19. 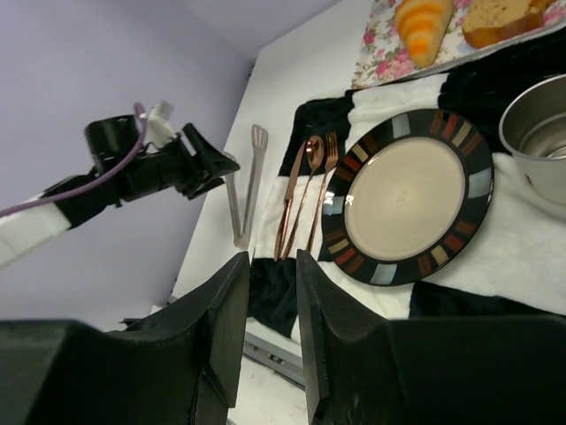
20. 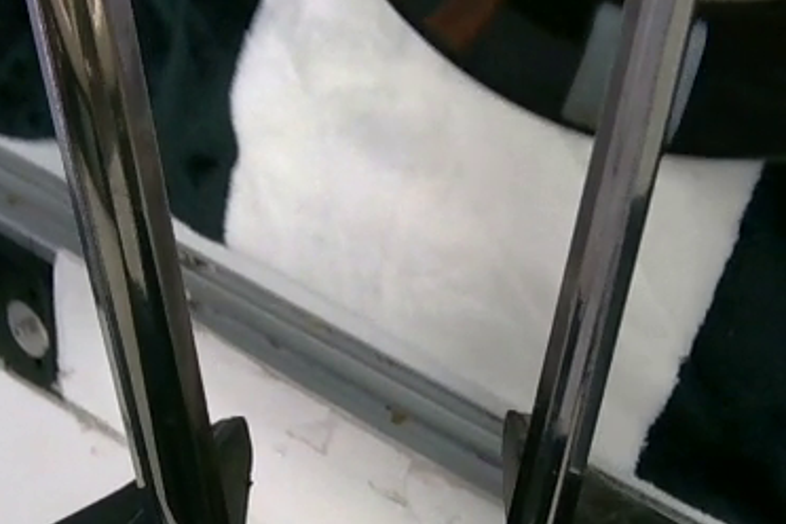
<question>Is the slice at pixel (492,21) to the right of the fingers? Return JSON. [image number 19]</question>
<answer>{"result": true}</answer>
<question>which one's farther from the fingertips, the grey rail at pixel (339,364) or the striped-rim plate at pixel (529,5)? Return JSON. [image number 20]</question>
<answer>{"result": "grey rail"}</answer>
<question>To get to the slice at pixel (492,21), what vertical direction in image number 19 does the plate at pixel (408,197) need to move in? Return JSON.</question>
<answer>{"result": "up"}</answer>
